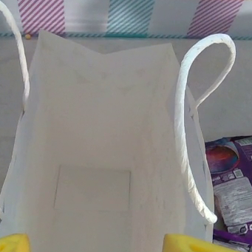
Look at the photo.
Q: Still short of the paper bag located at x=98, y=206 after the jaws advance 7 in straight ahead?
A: Yes
